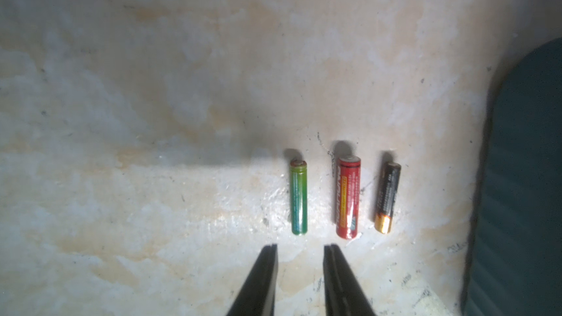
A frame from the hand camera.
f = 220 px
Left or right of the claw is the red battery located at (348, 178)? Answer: Looks like right.
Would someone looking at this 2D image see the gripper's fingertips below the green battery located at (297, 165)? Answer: Yes.
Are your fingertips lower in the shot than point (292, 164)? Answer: Yes.
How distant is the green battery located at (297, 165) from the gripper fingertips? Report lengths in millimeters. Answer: It's 46 millimeters.
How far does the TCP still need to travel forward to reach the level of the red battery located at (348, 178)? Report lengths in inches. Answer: Approximately 1.6 inches.
